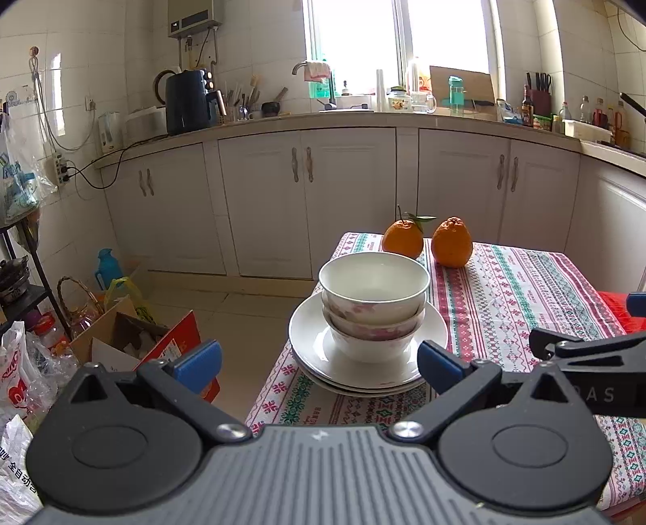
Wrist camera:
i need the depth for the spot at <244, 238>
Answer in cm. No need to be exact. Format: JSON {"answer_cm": 139}
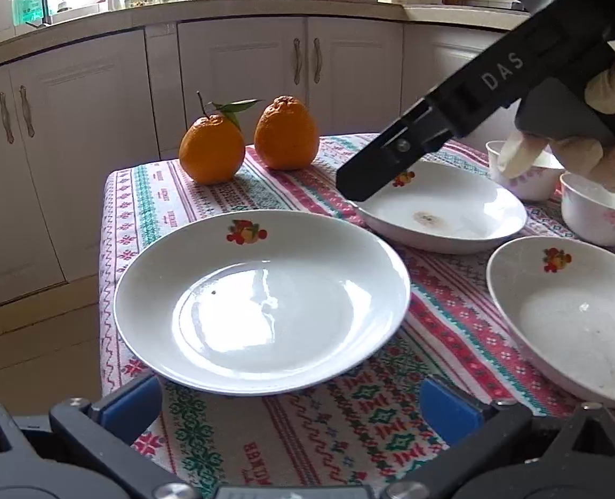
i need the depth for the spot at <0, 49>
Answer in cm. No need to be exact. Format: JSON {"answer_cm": 67}
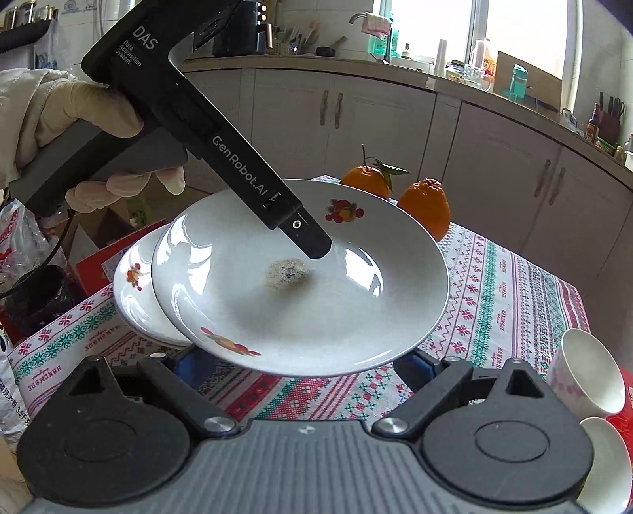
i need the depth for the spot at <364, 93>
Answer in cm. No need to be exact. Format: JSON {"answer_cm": 90}
